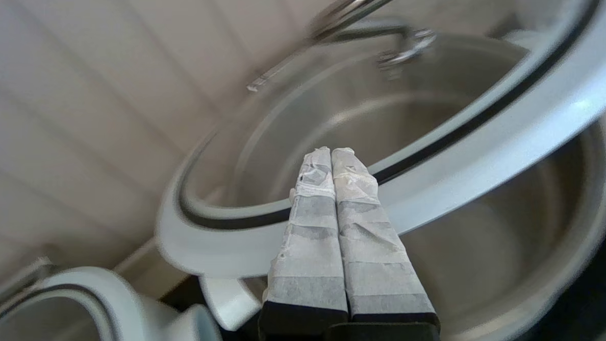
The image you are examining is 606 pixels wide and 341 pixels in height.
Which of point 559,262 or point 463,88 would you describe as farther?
point 463,88

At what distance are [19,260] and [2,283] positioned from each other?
45 mm

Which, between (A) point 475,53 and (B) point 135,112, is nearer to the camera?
(A) point 475,53

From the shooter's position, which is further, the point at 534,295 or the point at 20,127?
the point at 20,127

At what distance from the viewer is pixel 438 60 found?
14.32 inches

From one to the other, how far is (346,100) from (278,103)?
0.299 feet

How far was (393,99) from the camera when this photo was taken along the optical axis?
42.0cm

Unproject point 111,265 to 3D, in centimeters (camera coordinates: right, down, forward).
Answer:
(-28.9, 14.3, 49.6)

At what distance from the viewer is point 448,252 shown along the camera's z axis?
12.55 inches

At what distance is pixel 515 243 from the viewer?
0.963ft

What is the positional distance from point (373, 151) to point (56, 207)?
404 mm

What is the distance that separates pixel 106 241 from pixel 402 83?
458mm

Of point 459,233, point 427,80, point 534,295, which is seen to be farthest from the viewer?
point 427,80

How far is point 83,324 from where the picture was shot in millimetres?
412

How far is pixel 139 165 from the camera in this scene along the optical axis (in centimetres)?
43.9

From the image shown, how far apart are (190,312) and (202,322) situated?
0.015 meters

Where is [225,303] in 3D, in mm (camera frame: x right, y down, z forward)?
(-70, 120, 295)

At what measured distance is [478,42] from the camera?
0.325 m

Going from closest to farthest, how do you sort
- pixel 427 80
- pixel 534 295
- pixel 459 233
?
pixel 534 295 → pixel 459 233 → pixel 427 80

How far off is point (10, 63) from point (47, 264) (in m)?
0.222

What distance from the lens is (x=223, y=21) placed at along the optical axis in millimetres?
394

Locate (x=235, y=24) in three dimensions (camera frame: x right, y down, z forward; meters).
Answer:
(-0.081, -0.175, 0.404)

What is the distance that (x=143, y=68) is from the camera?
380mm
